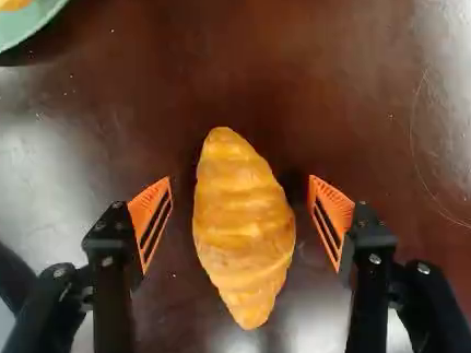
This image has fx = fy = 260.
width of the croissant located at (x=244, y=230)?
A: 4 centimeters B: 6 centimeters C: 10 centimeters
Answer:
B
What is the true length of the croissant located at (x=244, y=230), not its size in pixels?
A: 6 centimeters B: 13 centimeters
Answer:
B
